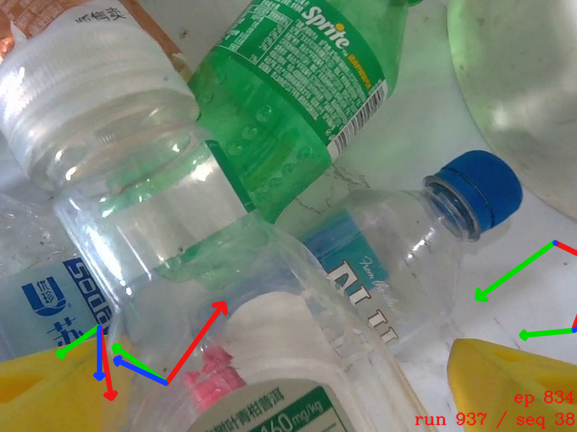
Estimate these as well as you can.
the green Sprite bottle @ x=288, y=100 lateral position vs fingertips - Left: 1 millimetre
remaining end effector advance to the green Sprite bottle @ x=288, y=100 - 44 millimetres
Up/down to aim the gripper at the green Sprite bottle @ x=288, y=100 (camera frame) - Up
